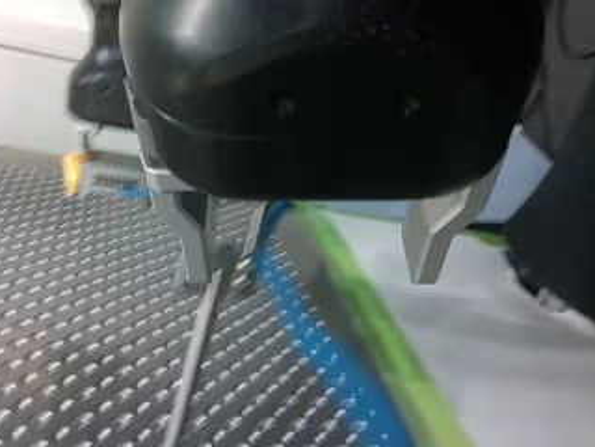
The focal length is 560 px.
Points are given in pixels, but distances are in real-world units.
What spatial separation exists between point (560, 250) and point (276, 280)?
421 millimetres

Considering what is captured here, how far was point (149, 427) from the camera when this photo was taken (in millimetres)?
291

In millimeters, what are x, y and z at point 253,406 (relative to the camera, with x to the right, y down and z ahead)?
(-26, 108, 330)

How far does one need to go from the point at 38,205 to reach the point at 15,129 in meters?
0.618

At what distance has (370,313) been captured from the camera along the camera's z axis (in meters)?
0.482

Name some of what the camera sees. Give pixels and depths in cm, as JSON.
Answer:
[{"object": "post", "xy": [190, 373], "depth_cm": 23.9}]

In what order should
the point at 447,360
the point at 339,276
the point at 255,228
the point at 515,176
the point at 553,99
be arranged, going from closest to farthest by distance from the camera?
the point at 255,228 → the point at 447,360 → the point at 339,276 → the point at 515,176 → the point at 553,99

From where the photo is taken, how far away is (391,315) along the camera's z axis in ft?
1.602

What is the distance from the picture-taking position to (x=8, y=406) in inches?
10.91

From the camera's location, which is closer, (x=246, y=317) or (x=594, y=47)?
(x=246, y=317)

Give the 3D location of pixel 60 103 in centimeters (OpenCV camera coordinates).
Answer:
(-43.2, -21.9, 102.2)

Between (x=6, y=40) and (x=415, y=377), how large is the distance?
2.994 feet

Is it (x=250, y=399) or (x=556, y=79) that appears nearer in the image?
(x=250, y=399)

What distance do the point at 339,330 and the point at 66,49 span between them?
81.5cm

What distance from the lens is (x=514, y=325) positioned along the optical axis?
58.0cm

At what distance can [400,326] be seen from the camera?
480 mm

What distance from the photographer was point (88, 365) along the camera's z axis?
321mm

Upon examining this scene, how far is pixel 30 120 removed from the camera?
1020 mm
